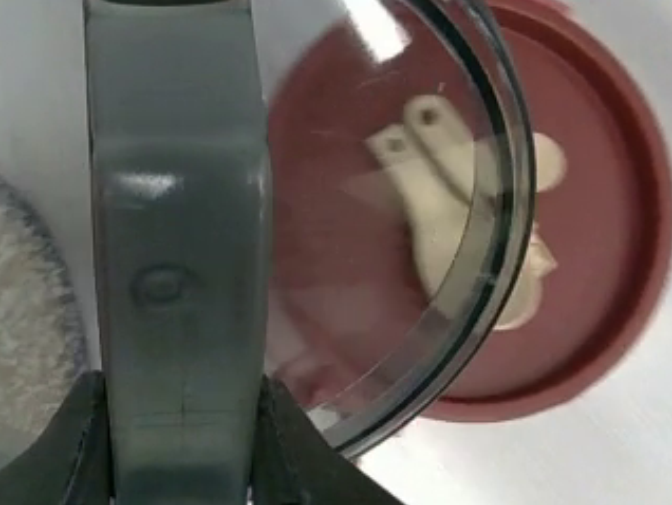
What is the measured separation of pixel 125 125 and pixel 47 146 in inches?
2.20

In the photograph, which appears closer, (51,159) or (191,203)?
(191,203)

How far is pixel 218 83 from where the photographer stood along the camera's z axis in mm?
111

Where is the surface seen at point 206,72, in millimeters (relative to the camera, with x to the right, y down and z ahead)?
(-18, -24, 112)

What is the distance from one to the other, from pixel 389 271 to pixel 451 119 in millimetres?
35

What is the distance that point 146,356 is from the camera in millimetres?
111

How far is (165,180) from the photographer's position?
104mm

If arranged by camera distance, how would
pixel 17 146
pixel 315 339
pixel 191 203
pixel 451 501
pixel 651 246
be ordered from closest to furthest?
pixel 191 203
pixel 17 146
pixel 315 339
pixel 651 246
pixel 451 501

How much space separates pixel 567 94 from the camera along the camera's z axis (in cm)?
30.0

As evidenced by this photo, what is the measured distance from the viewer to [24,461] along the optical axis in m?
0.093

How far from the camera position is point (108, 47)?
0.366 ft

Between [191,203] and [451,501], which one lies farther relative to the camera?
[451,501]

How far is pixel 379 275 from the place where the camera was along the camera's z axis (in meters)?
0.179

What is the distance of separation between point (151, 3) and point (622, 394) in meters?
0.488

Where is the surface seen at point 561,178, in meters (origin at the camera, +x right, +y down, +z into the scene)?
(0.075, -0.025, 0.297)

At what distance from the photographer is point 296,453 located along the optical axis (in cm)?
10.2

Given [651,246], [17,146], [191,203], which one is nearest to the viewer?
[191,203]

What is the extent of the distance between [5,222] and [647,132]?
22.4cm

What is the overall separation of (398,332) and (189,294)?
82mm

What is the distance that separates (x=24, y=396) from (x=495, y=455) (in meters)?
0.397

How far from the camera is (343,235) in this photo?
0.570 feet

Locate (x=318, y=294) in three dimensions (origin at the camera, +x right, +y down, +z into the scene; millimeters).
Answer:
(-4, 9, 177)

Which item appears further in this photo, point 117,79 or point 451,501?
point 451,501
